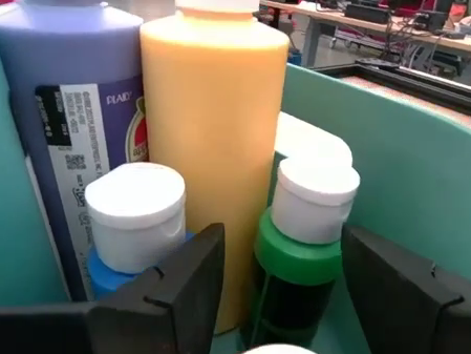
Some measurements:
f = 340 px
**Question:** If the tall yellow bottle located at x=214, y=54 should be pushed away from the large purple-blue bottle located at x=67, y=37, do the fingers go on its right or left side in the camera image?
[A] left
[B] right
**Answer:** [A]

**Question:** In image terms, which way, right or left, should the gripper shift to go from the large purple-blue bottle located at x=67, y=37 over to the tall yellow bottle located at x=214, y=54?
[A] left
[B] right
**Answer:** [B]

